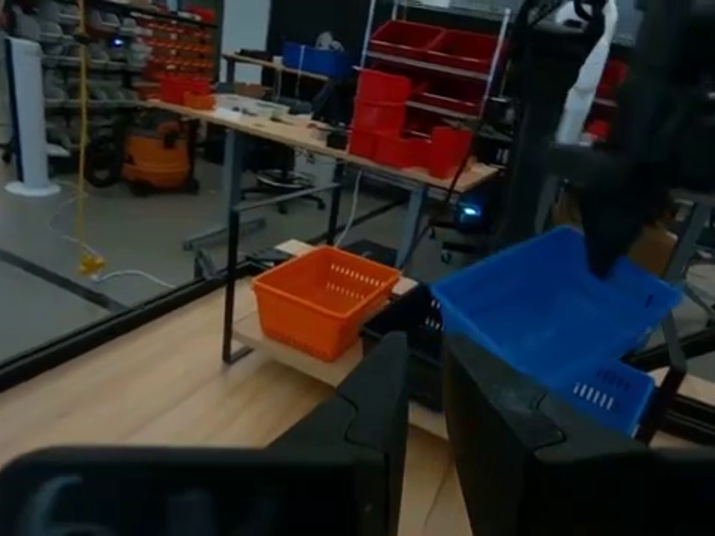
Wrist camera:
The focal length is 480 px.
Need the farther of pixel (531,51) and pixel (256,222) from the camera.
pixel (256,222)
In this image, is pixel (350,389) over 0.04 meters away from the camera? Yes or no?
yes
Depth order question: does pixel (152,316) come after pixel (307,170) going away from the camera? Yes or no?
no
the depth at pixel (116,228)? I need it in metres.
2.94 meters
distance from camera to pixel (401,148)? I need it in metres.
2.14 meters
